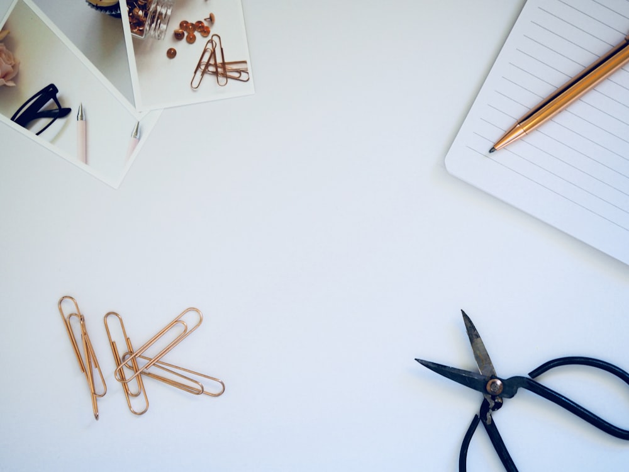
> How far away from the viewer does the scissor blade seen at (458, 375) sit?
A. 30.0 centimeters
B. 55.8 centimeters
A. 30.0 centimeters
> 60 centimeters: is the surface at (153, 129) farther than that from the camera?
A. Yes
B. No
B. No
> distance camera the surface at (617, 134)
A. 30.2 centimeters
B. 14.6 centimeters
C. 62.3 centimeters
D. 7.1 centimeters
A. 30.2 centimeters
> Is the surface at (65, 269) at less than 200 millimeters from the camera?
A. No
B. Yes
A. No
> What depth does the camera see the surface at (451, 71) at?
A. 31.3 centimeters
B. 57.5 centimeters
A. 31.3 centimeters
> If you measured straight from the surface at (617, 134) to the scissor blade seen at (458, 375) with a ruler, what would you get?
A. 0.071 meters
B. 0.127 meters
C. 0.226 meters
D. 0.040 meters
B. 0.127 meters
